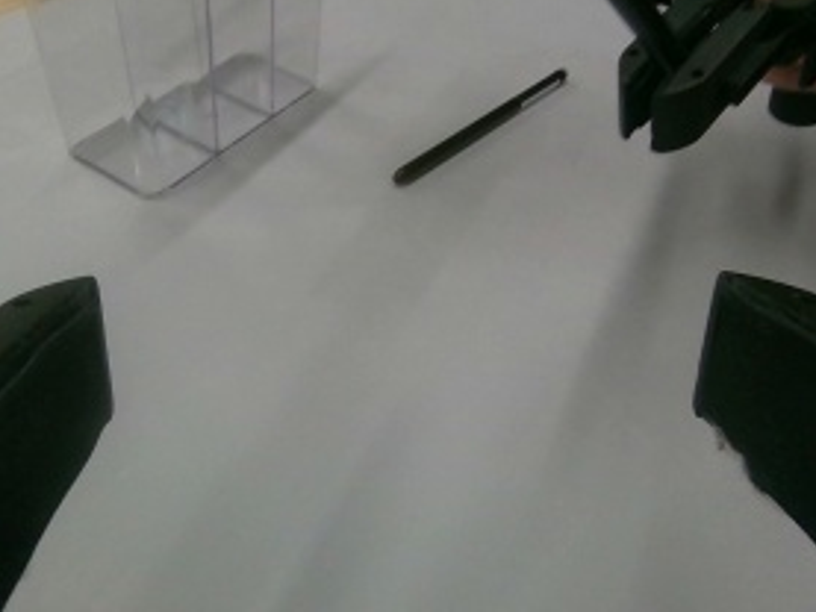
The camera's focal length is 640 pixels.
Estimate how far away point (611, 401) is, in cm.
22.6
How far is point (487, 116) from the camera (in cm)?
33.9
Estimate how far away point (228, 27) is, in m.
0.268
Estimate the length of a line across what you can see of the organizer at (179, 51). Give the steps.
Real span ≈ 13.4 cm
Edge pixels: (39, 51), (316, 51)
Apparent span = 316 - 39 = 277 px
